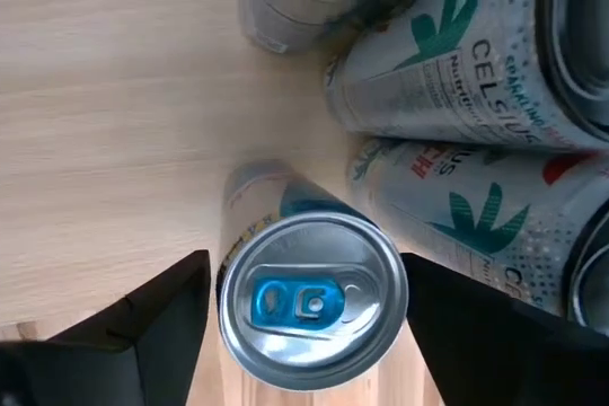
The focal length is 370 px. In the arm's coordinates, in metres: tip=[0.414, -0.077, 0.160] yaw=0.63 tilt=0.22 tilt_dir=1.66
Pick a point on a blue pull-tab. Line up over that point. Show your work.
Blue pull-tab: at (296, 302)
Spot straight below the gripper: (314, 265)
Gap right in the image ≈ -0.008 m
Gap up in the image ≈ -0.006 m
Image right, in the arm's axes = (cos(yaw), sin(yaw)) = (cos(0.63), sin(0.63)) = (0.808, 0.589)
Image up, in the arm's axes = (-sin(yaw), cos(yaw)) = (-0.589, 0.808)
Move = gap right * image right + gap up * image up = -0.008 * (0.808, 0.589) + (-0.006) * (-0.589, 0.808) = (-0.003, -0.010) m
New position = tip + move = (0.414, -0.077) + (-0.003, -0.010) = (0.411, -0.087) m
Distance to move = sqrt((-0.003)^2 + (-0.010)^2) = 0.010 m
Lined up before the move (within 0.02 m)? 0.010 < 0.02, so yes
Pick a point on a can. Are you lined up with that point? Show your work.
Can: at (312, 280)
Spot straight below the gripper: (314, 265)
Gap right in the image ≈ -0.003 m
Gap up in the image ≈ 0.001 m
Image right, in the arm's axes = (cos(yaw), sin(yaw)) = (cos(0.63), sin(0.63)) = (0.808, 0.589)
Image up, in the arm's axes = (-sin(yaw), cos(yaw)) = (-0.589, 0.808)
Move = gap right * image right + gap up * image up = -0.003 * (0.808, 0.589) + 0.001 * (-0.589, 0.808) = (-0.003, -0.001) m
New position = tip + move = (0.414, -0.077) + (-0.003, -0.001) = (0.411, -0.078) m
Distance to move = sqrt((-0.003)^2 + (-0.001)^2) = 0.003 m
Lined up (within 0.02 m)? 0.003 < 0.02, so yes
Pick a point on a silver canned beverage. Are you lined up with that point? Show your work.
Silver canned beverage: at (515, 215)
Spot straight below the gripper: (314, 265)
Gap right in the image ≈ 0.051 m
Gap up in the image ≈ 0.017 m
Image right, in the arm's axes = (cos(yaw), sin(yaw)) = (cos(0.63), sin(0.63)) = (0.808, 0.589)
Image up, in the arm's axes = (-sin(yaw), cos(yaw)) = (-0.589, 0.808)
Move = gap right * image right + gap up * image up = 0.051 * (0.808, 0.589) + 0.017 * (-0.589, 0.808) = (0.031, 0.044) m
New position = tip + move = (0.414, -0.077) + (0.031, 0.044) = (0.445, -0.033) m
Distance to move = sqrt(0.031^2 + 0.044^2) = 0.054 m
Lined up (within 0.02 m)? 0.054 >= 0.02, so no
